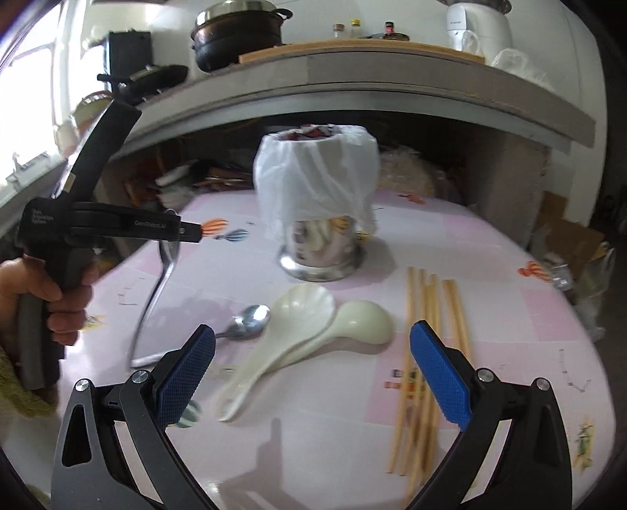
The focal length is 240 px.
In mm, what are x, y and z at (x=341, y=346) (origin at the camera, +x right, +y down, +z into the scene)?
(29, 83, 216)

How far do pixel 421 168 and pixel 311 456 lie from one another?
595 mm

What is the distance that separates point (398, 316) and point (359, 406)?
0.107 m

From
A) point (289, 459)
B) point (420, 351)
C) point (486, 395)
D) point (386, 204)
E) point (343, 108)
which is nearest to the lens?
point (486, 395)

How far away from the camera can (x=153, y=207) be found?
0.802 metres

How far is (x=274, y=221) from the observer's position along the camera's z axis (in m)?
0.265

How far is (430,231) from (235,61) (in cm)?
65.7

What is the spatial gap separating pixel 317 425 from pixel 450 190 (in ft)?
2.085

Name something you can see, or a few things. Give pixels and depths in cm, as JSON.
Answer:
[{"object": "pink table", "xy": [314, 451], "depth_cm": 13.6}, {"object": "smooth white spoon", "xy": [352, 324], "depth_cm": 20.7}, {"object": "white plastic bag", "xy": [314, 181], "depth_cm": 21.9}, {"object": "steel utensil holder", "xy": [322, 251], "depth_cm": 28.3}, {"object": "white scalloped spoon", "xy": [282, 329], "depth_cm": 23.5}, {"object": "small steel spoon", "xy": [247, 324], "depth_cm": 23.9}]

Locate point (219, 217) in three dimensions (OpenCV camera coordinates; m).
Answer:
(-0.185, -0.085, 0.461)

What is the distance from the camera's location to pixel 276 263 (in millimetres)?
329

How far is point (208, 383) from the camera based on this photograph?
7.28 inches

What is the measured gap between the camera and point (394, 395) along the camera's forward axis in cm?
16.9

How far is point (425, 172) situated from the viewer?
0.518 m

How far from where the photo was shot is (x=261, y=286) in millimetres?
293

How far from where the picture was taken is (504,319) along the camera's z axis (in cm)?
20.7

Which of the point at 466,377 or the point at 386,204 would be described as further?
the point at 386,204

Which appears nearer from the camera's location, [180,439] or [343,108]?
[180,439]
